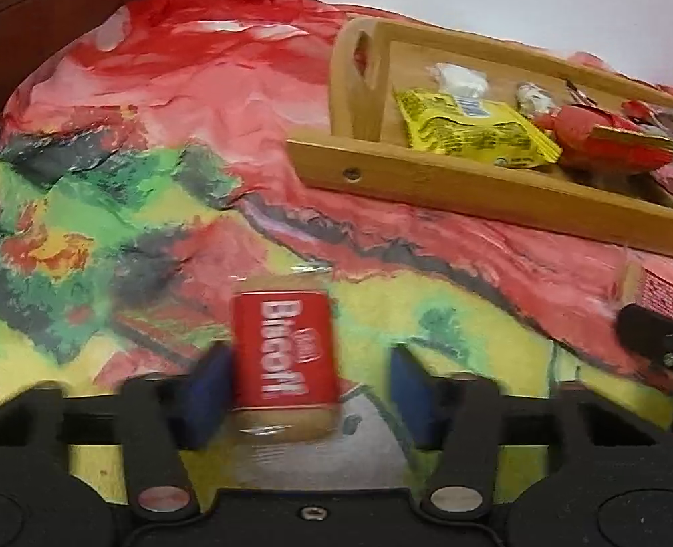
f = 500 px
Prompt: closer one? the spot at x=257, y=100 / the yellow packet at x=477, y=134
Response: yellow packet at x=477, y=134

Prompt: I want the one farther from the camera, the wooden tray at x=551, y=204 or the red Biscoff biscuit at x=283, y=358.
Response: wooden tray

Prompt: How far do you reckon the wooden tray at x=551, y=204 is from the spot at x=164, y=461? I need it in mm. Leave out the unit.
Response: 208

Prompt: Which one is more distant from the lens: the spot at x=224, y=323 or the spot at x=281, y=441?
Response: spot at x=224, y=323

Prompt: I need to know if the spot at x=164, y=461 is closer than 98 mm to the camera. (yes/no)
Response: yes

